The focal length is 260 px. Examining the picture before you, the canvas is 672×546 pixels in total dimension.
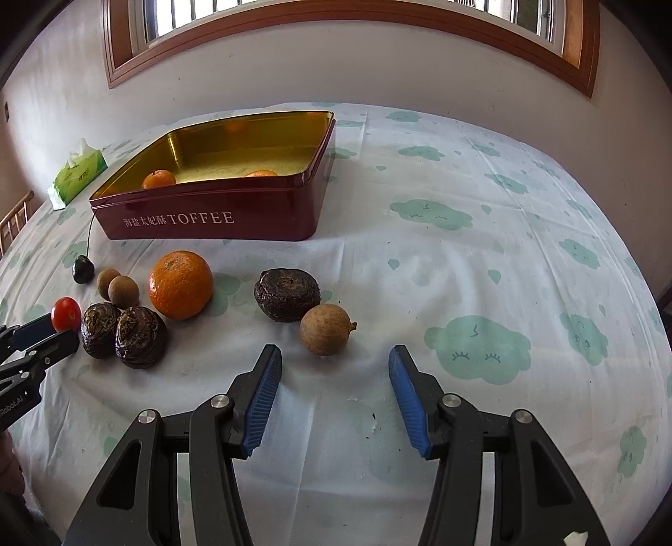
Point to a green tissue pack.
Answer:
(78, 174)

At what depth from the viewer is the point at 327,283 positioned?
0.516 feet

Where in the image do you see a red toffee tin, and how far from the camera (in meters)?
(210, 219), 0.170 meters

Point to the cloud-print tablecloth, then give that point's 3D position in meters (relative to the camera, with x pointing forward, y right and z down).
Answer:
(483, 261), at (0.171, 0.112, -0.018)

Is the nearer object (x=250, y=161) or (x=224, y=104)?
(x=250, y=161)

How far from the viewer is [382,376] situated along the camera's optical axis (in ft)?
0.40

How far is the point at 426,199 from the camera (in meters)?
0.22

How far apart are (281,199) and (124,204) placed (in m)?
0.15

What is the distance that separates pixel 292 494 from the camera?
84 mm

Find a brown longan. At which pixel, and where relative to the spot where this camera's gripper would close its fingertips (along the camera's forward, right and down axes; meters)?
(324, 330), offset (-0.014, -0.005, -0.016)

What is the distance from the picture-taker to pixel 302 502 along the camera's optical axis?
8.2cm

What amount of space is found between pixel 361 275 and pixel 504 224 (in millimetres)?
157

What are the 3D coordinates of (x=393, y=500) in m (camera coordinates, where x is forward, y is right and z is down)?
(0.082, 0.026, 0.095)

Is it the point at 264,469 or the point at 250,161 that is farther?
the point at 250,161

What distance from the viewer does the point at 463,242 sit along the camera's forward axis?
0.602ft

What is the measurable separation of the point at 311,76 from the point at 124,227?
0.57 m

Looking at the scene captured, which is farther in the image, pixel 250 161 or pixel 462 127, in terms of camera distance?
pixel 462 127

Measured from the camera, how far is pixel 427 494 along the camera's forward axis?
3.25 inches

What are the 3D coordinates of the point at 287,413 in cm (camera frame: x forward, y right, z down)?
(10.9, -2.2, 6.0)

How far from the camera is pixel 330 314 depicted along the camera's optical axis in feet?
0.39

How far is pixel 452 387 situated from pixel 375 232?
120 mm
